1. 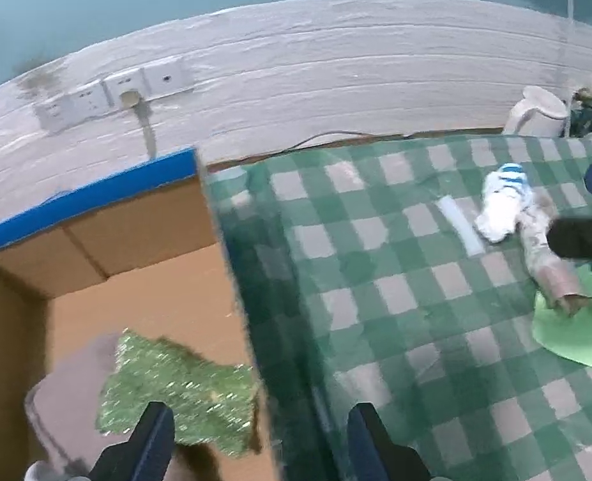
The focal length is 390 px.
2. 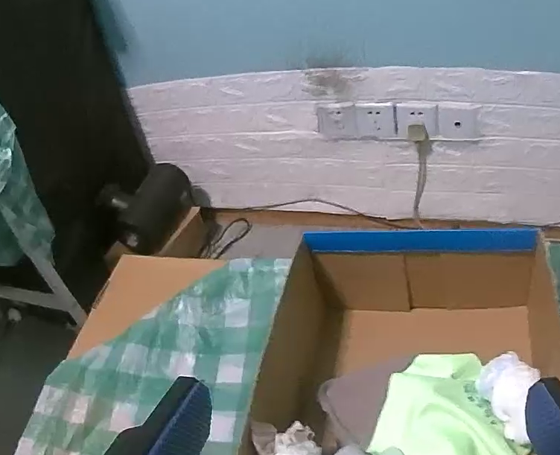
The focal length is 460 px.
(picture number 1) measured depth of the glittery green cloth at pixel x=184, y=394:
23.6 centimeters
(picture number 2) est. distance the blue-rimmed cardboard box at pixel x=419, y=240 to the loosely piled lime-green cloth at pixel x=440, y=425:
16.7 centimeters
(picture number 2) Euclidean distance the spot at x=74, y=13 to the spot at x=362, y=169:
76.3 centimeters
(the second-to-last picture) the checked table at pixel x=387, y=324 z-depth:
29.9 centimeters
